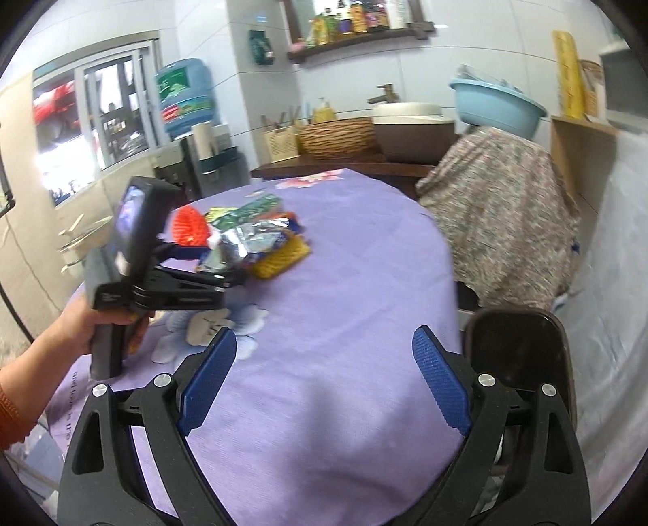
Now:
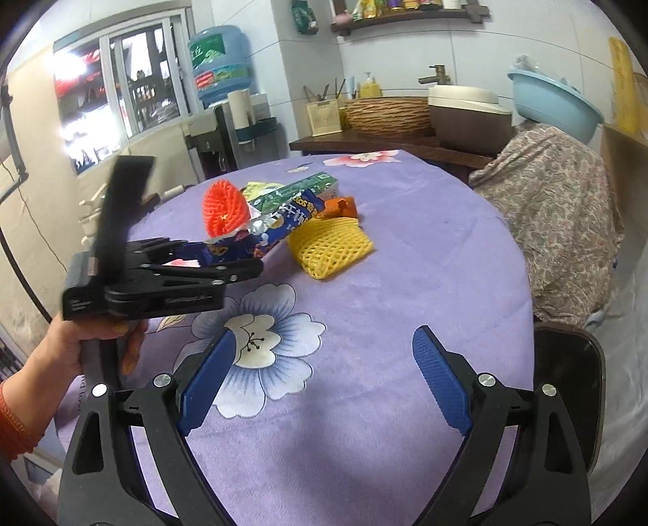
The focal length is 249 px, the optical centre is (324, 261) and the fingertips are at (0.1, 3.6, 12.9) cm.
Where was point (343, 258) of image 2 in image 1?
[283, 261]
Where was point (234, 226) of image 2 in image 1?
[198, 244]
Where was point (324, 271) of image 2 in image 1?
[267, 271]
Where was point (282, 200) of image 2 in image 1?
[236, 219]
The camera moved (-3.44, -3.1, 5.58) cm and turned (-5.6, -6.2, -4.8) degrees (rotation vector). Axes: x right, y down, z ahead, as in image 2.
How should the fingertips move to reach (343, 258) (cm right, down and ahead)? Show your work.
Match in image 1: (283, 261)
Lens distortion: small
Corrected for the turn = (283, 261) rotated by (5.6, 6.2, 4.8) degrees = (311, 234)
Parallax in x = 311 - 343 = -32 px
Pixels from centre = 311 - 324 = -13 px
Depth = (focal length * move right - pixels from centre * move ahead) / parallax = (249 * (-3.44) - (-13) * 5.58) / (-32) = (-856.56 - (-72.54)) / (-32) = -784.02 / (-32) = 24.5 cm
Right of the camera = (x - centre x) * depth / focal length = (343 - 324) * 24.5 / 249 = 1.9 cm
Down from the camera = (y - centre y) * depth / focal length = (258 - 261) * 24.5 / 249 = -0.3 cm
From the fingertips = (right, down, depth) - fingertips = (1.9, -0.3, 24.5) - (0.1, 3.6, 12.9) = (1.8, -3.9, 11.6) cm
Between the fingers? no
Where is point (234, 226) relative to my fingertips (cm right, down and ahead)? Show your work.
Match in image 1: (198, 244)
Lens distortion: too large to triangulate
Depth ≈ 32.2 cm
Right of the camera ≈ -12.3 cm
Down from the camera ≈ -4.8 cm
From the fingertips = (right, down, depth) - fingertips = (-12.3, -4.8, 32.2) - (0.1, 3.6, 12.9) = (-12.4, -8.4, 19.3) cm
Between the fingers? no
